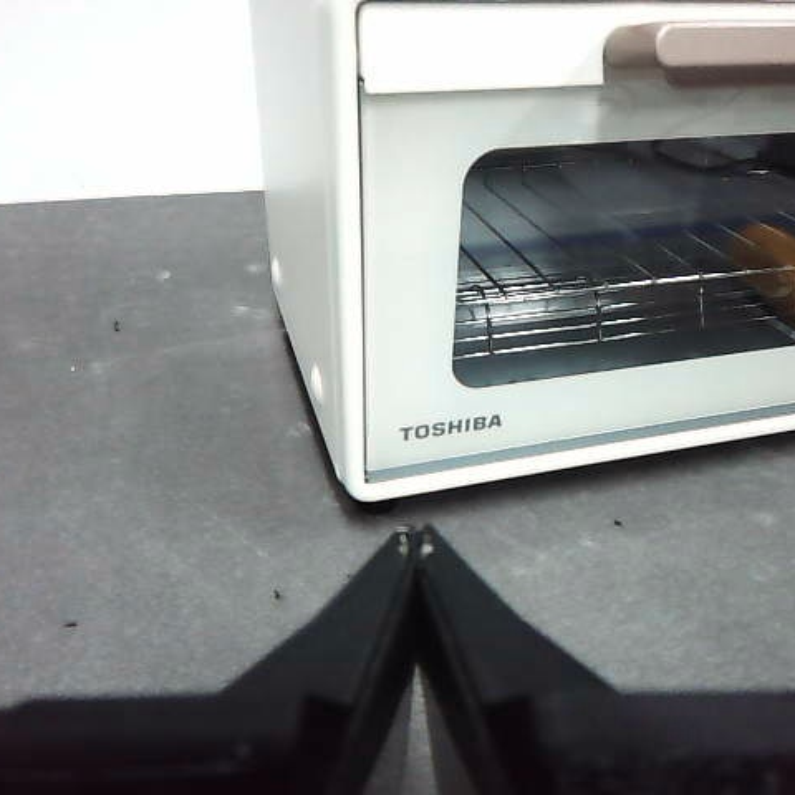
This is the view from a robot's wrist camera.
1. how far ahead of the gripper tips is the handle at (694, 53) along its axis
5.1 inches
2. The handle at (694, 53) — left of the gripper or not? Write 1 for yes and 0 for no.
0
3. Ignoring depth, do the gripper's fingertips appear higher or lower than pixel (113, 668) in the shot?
higher
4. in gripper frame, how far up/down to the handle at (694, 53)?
3.4 inches up
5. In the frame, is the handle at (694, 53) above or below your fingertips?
above
